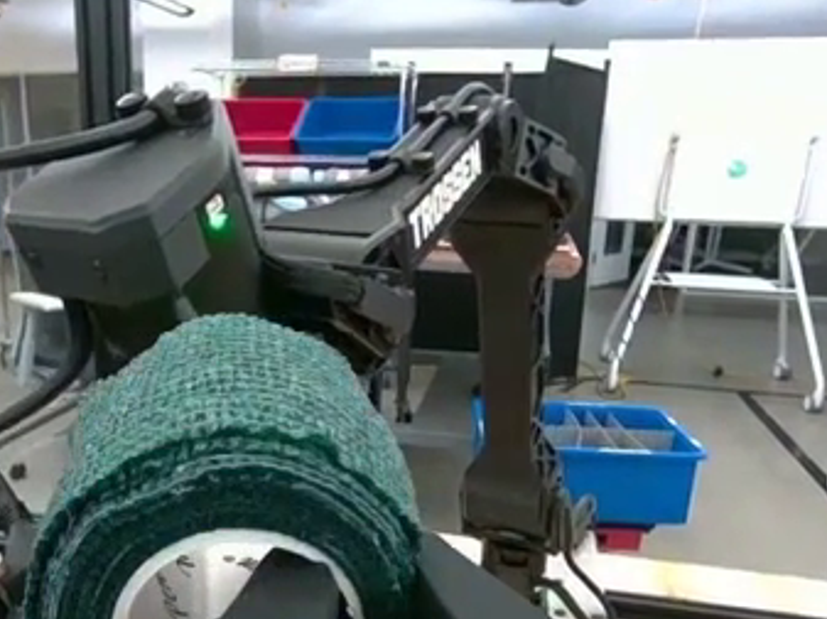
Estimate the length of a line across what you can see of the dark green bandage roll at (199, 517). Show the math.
Real size ≈ 4.3 cm
Endpoints: (48, 511), (418, 527)
Apparent size = √((418 - 48)² + (527 - 511)²) = 370 px
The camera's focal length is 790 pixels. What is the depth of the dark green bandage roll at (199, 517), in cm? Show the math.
Depth = focal length · real size / apparent size = 790 · 4.3 / 370 = 9.2 cm
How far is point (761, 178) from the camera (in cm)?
404.8
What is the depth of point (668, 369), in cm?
444.9
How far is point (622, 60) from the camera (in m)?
4.079
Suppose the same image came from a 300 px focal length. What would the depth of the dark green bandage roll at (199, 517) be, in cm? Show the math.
Depth = focal length · real size / apparent size = 300 · 4.3 / 370 = 3.5 cm
